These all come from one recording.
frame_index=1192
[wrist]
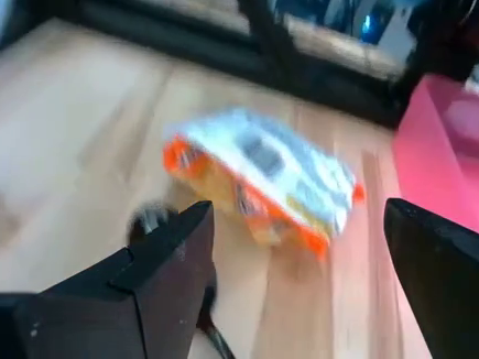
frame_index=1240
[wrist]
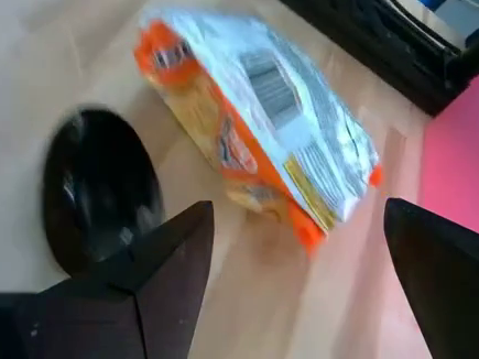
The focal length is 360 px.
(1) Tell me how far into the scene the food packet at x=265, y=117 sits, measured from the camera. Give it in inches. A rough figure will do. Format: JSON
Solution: {"result_in": 5}
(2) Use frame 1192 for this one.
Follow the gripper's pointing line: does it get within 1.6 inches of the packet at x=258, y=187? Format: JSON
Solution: {"result": true}
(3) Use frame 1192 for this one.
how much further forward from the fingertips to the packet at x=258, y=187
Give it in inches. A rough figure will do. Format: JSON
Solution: {"result_in": 3}
